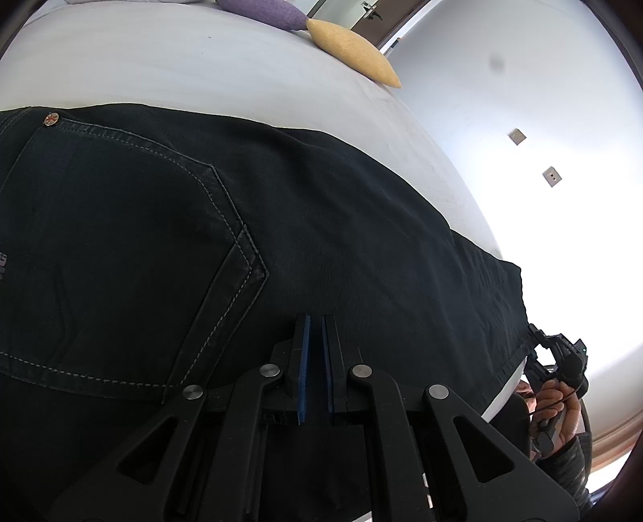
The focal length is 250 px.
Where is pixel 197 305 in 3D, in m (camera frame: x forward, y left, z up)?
(0.102, 0.054, -0.021)

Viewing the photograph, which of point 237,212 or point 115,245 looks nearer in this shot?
point 115,245

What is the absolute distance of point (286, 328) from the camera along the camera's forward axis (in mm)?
120

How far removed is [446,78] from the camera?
129.7 cm

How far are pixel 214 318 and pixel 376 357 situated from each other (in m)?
0.10

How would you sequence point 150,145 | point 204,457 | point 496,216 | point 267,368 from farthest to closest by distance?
point 496,216
point 150,145
point 267,368
point 204,457

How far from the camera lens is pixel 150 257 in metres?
0.10

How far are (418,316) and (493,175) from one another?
135.6 centimetres

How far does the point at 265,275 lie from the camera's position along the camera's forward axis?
0.12m

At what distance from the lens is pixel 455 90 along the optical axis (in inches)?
48.42

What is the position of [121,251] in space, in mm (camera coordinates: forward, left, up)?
(88, 90, 4)

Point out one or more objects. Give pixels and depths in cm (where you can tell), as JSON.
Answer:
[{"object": "back pocket", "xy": [120, 249], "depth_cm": 8.8}, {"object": "purple pillow", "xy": [261, 10]}, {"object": "white bed", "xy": [160, 60]}, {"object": "yellow pillow", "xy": [354, 52]}]

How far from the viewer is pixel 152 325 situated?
0.286 feet

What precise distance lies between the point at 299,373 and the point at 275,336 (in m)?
0.04

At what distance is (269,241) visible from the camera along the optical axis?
133 mm

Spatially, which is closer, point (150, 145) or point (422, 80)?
point (150, 145)

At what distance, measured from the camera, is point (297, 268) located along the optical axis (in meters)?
0.14

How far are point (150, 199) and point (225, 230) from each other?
4.5 cm
